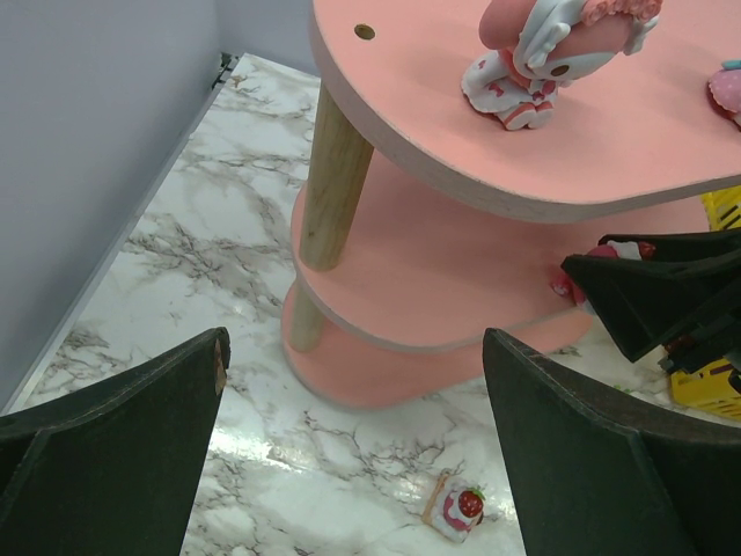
Q1. Depth to the strawberry cake toy @ (454, 510), please.
A. 78.3 cm
B. 310.3 cm
C. 155.8 cm
D. 39.3 cm
A1. D. 39.3 cm

Q2. Find the left/right offset of the strawberry cake toy @ (454, 510) relative to the tips of the gripper.
A. left by 7.7 cm
B. right by 7.7 cm
A2. B. right by 7.7 cm

Q3. what's the side-to-side gap from the fingers to the pink toy @ (724, 86)
A. left by 16.6 cm
B. right by 16.6 cm
A3. B. right by 16.6 cm

Q4. Is the gripper currently to the right of the pink figurine @ (564, 286), so that it must move left?
A. Yes
B. No
A4. B. No

